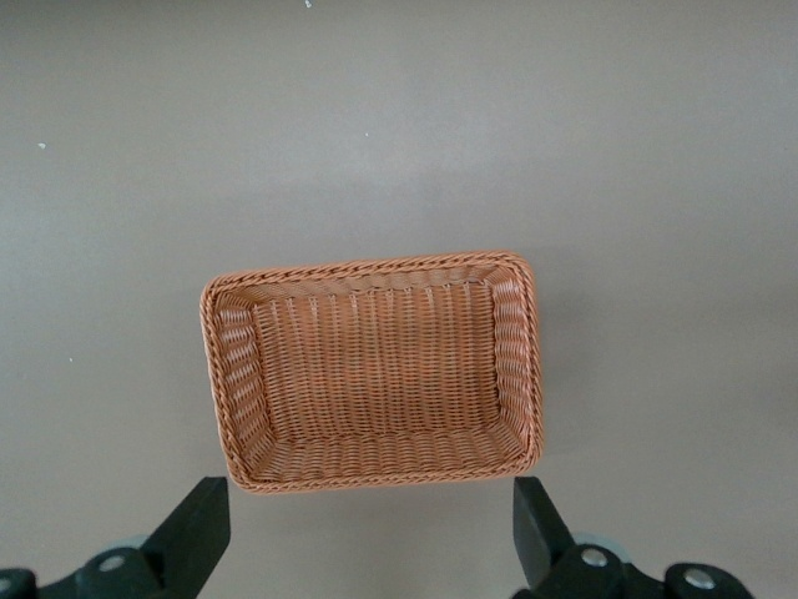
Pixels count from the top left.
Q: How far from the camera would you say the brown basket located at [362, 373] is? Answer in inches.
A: Close to 22.2 inches.
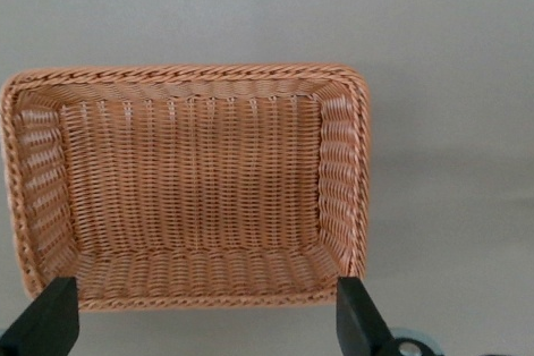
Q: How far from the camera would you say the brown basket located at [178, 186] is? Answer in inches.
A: Close to 18.8 inches.
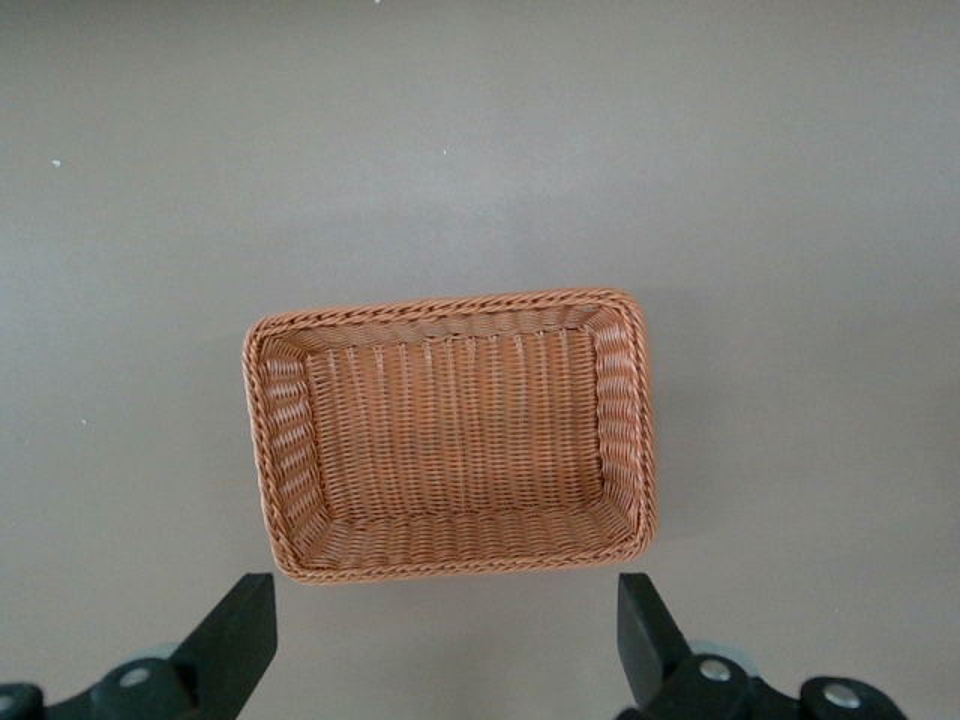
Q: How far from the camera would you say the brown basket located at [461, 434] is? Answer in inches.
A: Close to 22.1 inches.
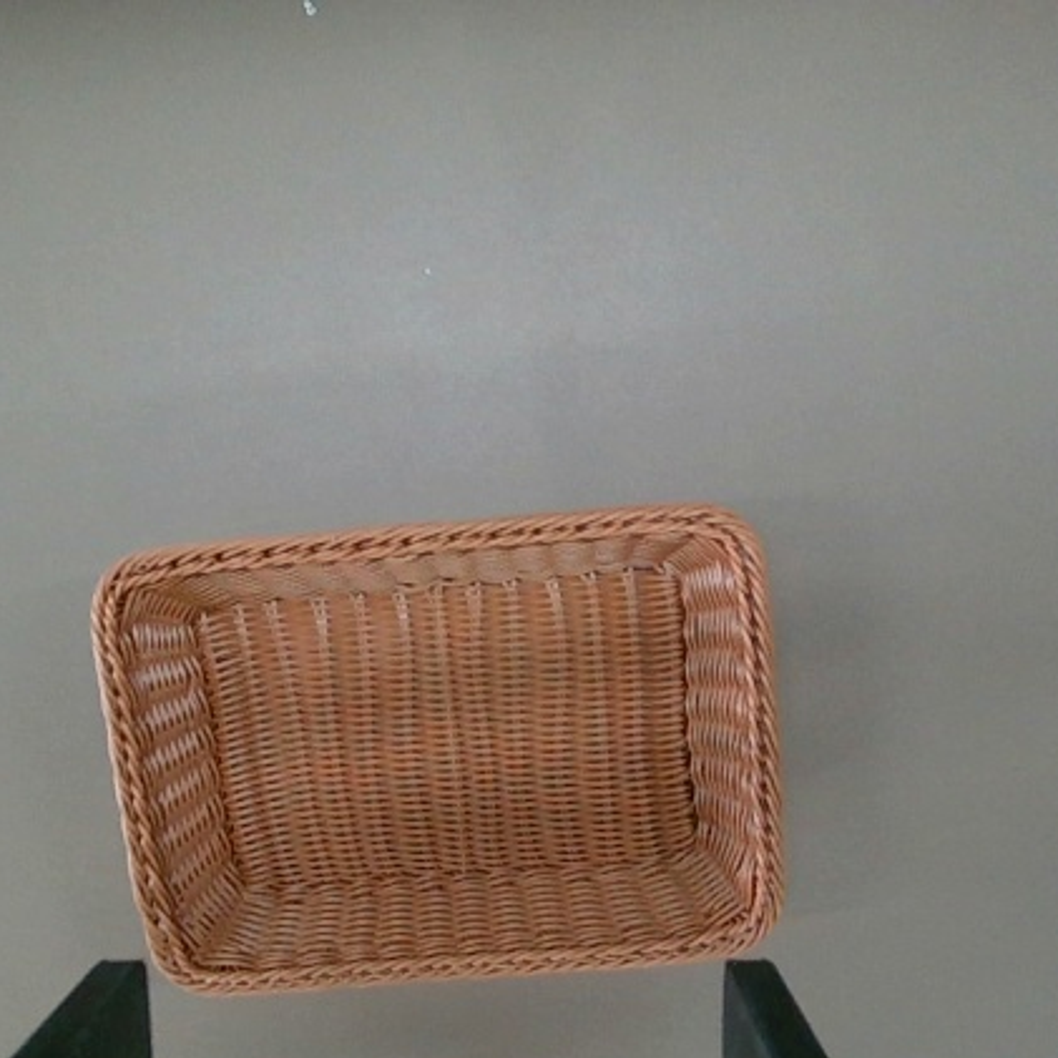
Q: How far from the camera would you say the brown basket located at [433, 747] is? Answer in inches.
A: Close to 22.2 inches.
